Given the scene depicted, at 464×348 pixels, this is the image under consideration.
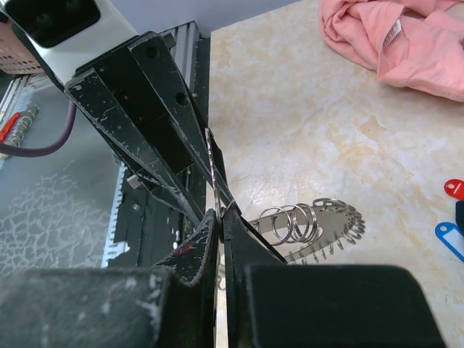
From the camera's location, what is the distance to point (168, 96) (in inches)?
7.03

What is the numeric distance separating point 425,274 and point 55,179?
24.03 inches

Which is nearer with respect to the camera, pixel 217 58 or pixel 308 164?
pixel 308 164

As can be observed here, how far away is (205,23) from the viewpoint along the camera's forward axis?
0.647m

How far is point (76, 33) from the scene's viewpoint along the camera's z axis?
17.2 cm

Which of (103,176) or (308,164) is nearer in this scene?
(308,164)

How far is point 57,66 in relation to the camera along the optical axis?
177 mm

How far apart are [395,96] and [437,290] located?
25.0cm

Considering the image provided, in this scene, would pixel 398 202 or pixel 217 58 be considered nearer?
pixel 398 202

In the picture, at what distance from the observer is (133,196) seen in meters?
0.463

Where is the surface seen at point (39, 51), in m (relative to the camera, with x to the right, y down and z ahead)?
(-0.117, -0.076, 0.171)

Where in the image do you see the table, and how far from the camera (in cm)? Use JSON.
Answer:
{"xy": [312, 138], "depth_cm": 40.6}

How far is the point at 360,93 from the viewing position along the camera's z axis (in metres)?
0.411

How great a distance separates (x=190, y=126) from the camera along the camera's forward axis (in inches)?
7.08

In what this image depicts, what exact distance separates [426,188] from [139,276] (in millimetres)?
375

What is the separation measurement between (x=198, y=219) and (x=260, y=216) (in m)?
0.218

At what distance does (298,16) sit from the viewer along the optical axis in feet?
1.737

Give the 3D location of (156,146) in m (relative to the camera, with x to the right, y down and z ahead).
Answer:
(-0.055, -0.022, 0.207)
